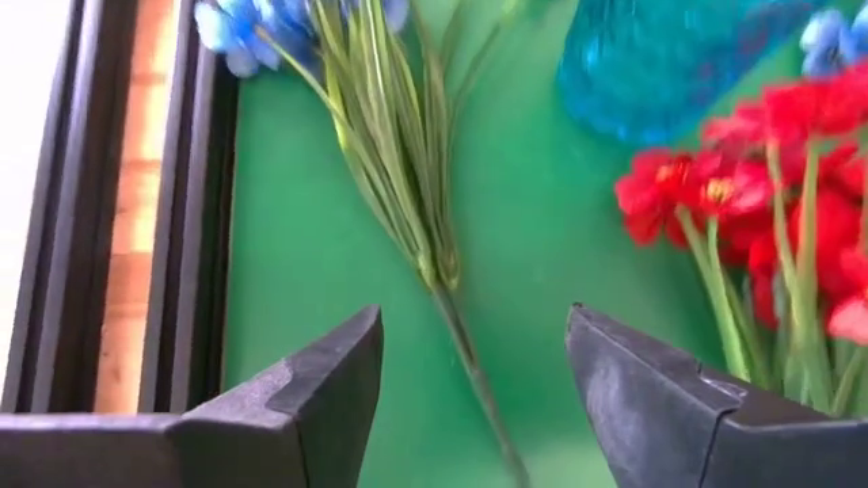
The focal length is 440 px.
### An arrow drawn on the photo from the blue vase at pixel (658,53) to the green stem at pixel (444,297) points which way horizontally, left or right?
Left.

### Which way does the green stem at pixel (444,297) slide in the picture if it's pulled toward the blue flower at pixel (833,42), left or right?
Right.

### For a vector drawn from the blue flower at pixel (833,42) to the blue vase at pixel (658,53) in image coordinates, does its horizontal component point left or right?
Left.

